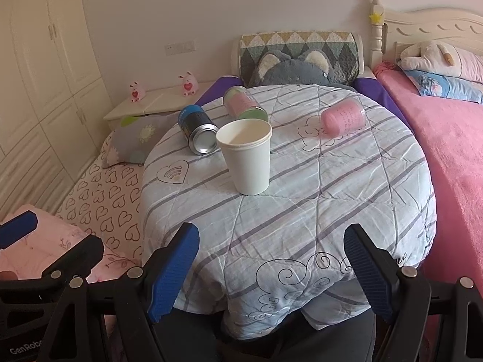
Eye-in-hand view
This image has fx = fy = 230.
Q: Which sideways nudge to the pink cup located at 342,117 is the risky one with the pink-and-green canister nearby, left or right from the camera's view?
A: left
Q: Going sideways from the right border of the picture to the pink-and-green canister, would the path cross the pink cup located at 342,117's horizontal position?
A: yes
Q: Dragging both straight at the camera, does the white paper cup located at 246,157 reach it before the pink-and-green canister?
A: yes
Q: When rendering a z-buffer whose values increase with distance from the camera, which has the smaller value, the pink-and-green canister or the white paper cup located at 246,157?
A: the white paper cup
